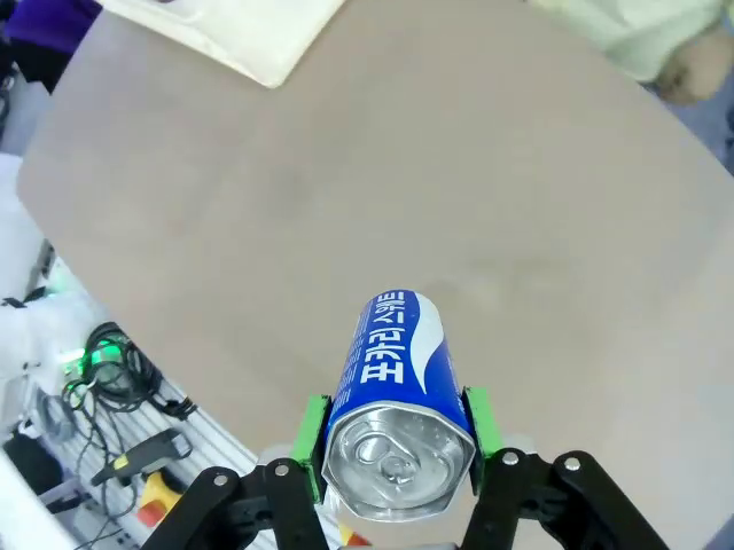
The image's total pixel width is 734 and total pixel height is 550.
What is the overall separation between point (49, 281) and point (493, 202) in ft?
2.591

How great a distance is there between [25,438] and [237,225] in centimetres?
124.9

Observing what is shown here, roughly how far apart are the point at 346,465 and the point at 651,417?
0.405m

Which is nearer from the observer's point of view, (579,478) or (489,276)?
(579,478)

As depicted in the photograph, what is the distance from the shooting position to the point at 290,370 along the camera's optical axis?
0.436 metres

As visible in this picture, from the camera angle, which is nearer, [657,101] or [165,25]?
[657,101]

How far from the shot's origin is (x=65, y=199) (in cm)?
49.2

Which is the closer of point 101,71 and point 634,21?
point 634,21

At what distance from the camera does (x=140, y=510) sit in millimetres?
526

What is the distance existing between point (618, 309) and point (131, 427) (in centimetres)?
74.8

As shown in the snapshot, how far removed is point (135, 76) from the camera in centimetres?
46.0

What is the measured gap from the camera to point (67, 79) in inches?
19.30

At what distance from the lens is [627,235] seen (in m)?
0.362

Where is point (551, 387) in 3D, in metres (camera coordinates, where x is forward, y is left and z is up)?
(0.386, -0.187, -0.107)

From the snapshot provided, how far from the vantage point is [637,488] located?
0.371m

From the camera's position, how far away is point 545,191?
377 millimetres

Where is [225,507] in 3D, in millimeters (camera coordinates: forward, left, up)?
(102, 41, -64)

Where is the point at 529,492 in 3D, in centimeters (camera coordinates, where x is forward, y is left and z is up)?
(10.4, -4.7, -6.1)

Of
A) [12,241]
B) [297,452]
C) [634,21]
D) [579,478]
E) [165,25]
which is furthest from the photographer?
[12,241]

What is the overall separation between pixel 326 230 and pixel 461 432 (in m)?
0.319

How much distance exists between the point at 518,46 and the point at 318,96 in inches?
8.82

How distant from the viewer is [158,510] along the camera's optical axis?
54.5cm

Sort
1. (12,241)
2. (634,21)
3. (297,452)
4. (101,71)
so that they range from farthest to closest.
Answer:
(12,241), (101,71), (634,21), (297,452)
